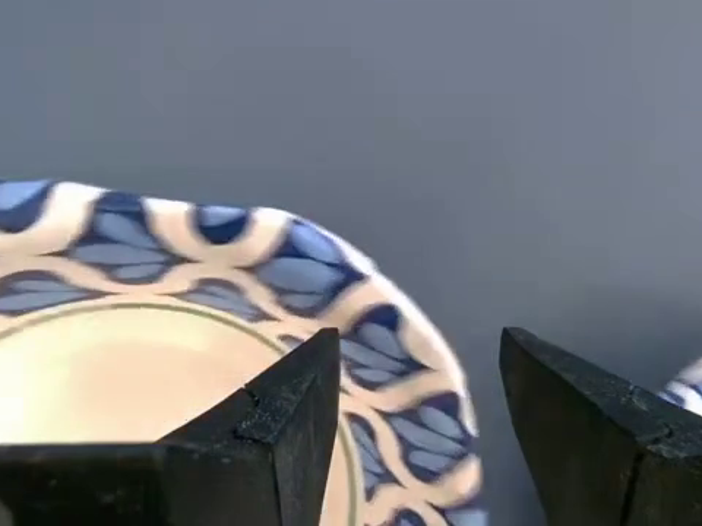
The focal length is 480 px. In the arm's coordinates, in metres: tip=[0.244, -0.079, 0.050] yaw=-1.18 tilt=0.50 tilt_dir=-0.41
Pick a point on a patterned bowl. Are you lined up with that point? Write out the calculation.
Patterned bowl: at (106, 301)
Where the gripper would land: (415, 347)
Gap right in the image ≈ -0.070 m
Gap up in the image ≈ 0.011 m
Image right, in the arm's axes = (cos(yaw), sin(yaw)) = (cos(-1.18), sin(-1.18)) = (0.381, -0.925)
Image up, in the arm's axes = (-sin(yaw), cos(yaw)) = (0.925, 0.381)
Move = gap right · image right + gap up · image up = -0.070 · (0.381, -0.925) + 0.011 · (0.925, 0.381) = (-0.016, 0.069) m
New position = tip + move = (0.244, -0.079) + (-0.016, 0.069) = (0.228, -0.010) m
Distance to move = √((-0.016)² + 0.069²) = 0.071 m
Lined up (within 0.02 m)? 0.071 ≥ 0.02, so no
